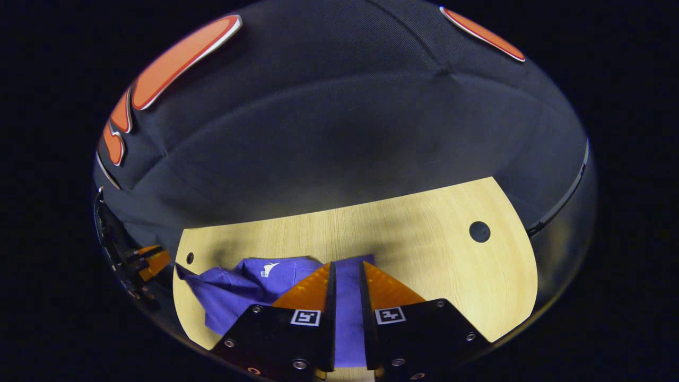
nearer of the surface at (401, 299) and the surface at (384, 143): surface at (401, 299)
less depth (the surface at (477, 249) vs the surface at (243, 116)): surface at (243, 116)
the surface at (384, 143) to the surface at (377, 193) straight line (metres): 0.159
sensor-to-surface at (427, 242) distance (metres): 0.290
